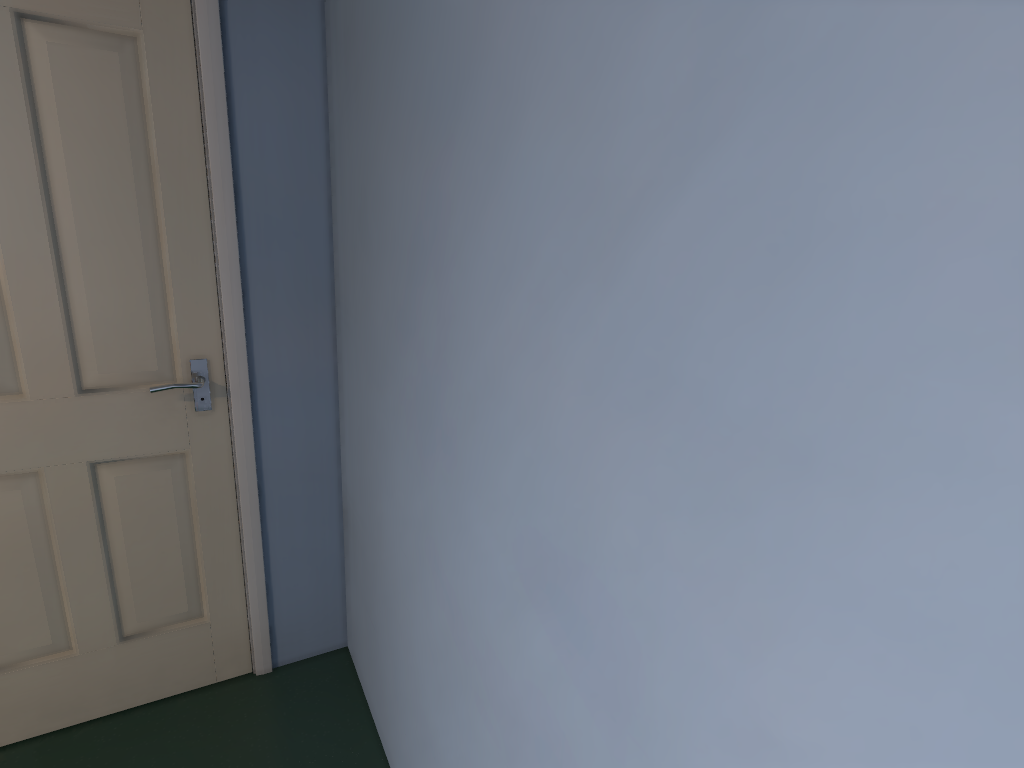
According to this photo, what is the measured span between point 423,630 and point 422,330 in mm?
636

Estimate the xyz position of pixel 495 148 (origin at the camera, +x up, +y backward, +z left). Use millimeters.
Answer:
(302, -727, 21)

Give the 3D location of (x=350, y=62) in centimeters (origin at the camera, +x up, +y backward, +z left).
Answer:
(73.9, -130.4, 37.1)

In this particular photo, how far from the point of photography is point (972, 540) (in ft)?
0.99

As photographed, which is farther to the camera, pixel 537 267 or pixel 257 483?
pixel 257 483

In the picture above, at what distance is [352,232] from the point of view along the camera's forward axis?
4.688ft

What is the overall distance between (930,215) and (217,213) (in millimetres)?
1576

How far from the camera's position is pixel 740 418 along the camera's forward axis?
426mm

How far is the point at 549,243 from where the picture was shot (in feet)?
2.08

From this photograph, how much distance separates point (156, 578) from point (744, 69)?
191.7 cm

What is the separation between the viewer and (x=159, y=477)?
1594 millimetres

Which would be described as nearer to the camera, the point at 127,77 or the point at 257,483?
the point at 127,77

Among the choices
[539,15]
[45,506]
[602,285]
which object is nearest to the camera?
[602,285]

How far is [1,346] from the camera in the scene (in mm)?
1358

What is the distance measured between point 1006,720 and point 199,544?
186.1cm

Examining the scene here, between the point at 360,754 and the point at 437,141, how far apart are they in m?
1.65

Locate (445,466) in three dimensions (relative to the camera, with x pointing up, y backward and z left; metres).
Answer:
(-0.144, -0.990, 0.116)

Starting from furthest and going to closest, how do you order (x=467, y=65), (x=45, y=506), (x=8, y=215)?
(x=45, y=506) → (x=8, y=215) → (x=467, y=65)

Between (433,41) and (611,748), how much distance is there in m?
0.98

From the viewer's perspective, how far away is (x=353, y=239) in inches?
56.15

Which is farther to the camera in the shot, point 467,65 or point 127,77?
point 127,77

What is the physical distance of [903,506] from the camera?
1.081 feet

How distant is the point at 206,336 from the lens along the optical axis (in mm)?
1552
